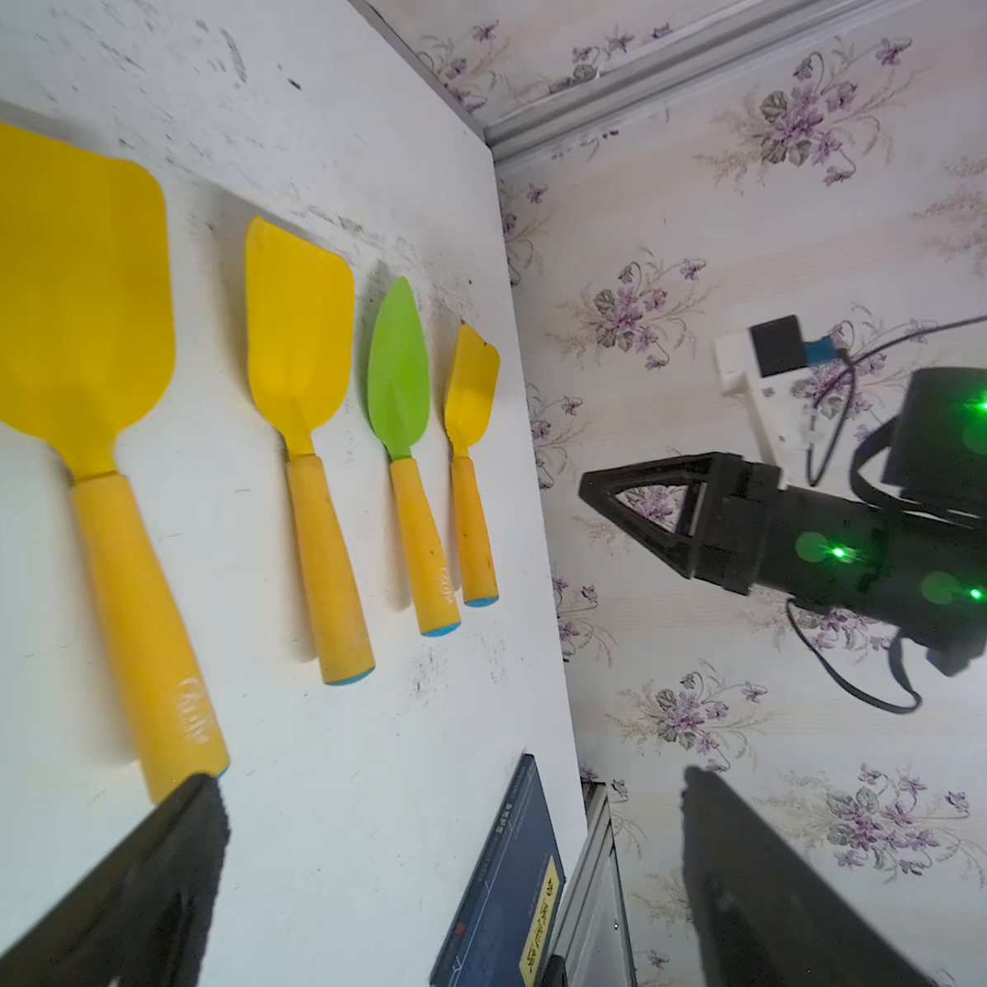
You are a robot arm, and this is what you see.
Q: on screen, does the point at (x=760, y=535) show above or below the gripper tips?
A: above
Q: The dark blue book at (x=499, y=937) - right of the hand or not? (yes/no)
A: yes
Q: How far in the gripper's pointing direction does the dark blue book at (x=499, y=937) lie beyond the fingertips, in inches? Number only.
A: 6.1
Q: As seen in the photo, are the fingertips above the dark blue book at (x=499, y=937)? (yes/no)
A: yes
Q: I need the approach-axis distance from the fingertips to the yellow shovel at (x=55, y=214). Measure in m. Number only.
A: 0.127
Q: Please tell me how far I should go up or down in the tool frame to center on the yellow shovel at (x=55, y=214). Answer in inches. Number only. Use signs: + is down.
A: -3.2
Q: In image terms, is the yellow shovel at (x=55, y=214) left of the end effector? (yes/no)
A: yes
